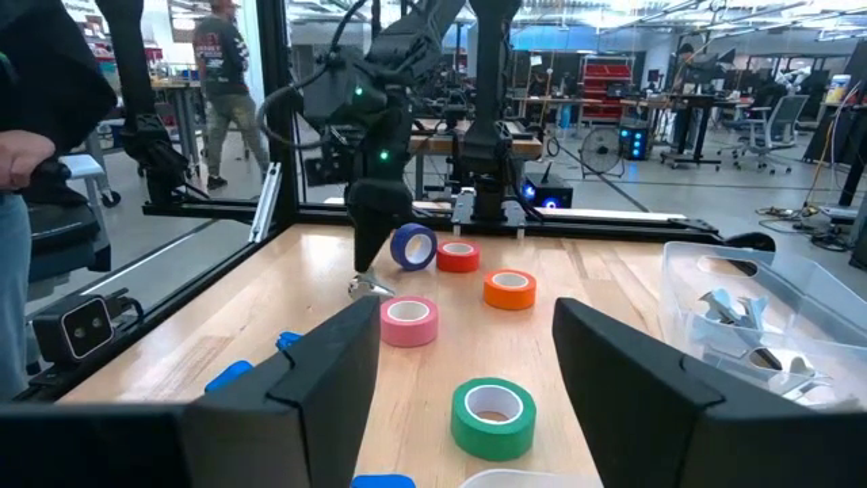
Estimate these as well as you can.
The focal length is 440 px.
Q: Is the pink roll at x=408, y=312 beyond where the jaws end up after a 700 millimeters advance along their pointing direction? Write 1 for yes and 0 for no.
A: 0
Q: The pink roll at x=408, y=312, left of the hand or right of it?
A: Left, as far as I can tell.
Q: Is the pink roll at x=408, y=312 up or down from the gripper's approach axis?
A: Move down.
